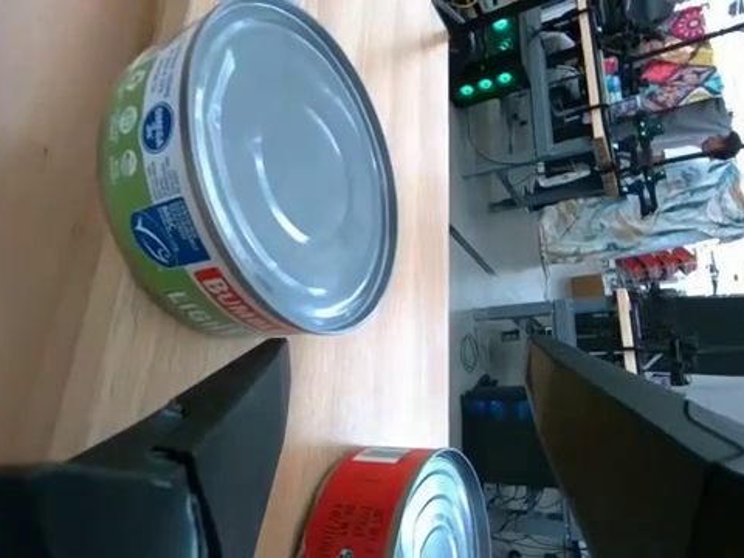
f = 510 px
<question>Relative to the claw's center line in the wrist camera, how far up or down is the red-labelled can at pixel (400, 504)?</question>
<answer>down by 5.4 centimetres</answer>
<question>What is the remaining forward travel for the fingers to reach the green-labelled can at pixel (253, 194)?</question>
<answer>about 1.4 centimetres</answer>
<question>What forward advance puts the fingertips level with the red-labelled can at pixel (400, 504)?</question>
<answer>about 1.5 centimetres</answer>
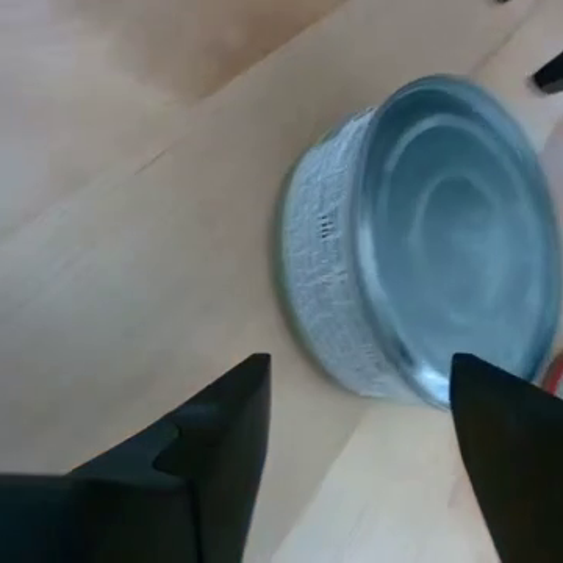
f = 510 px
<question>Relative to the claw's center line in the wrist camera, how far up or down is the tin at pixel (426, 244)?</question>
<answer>up by 2.5 centimetres</answer>
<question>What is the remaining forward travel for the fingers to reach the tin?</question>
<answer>about 1.5 centimetres</answer>
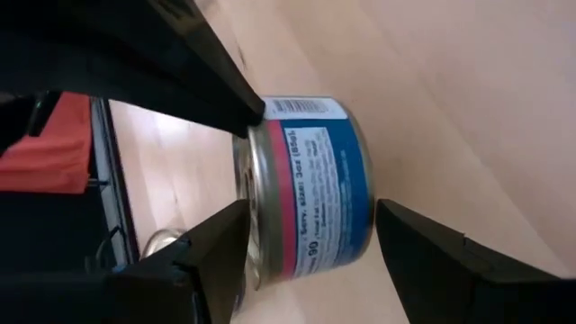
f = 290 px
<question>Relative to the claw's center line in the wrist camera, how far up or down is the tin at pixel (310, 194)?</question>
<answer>up by 1.2 centimetres</answer>
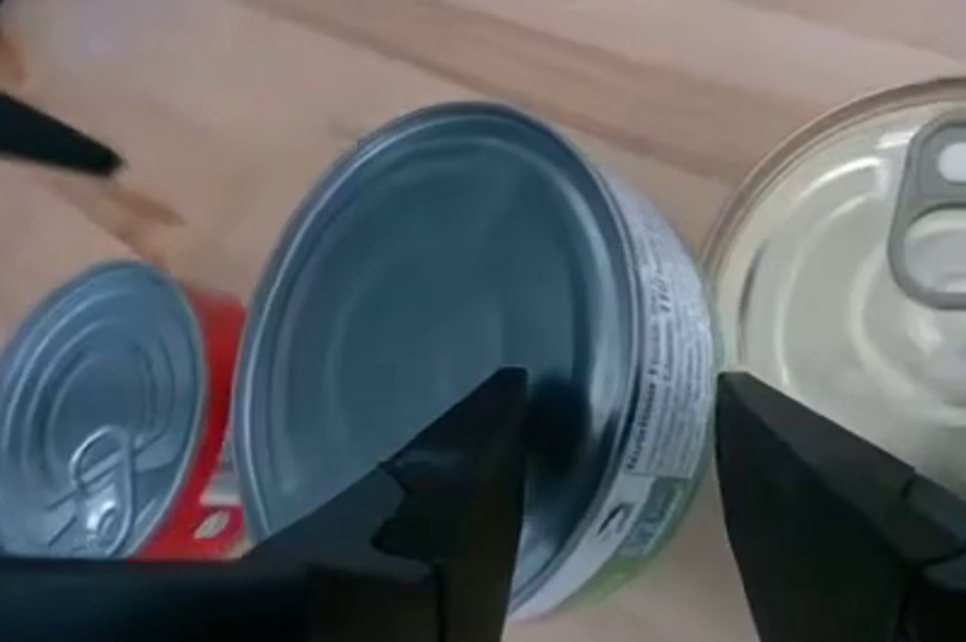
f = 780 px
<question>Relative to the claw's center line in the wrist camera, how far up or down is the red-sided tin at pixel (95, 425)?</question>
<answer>down by 5.4 centimetres</answer>
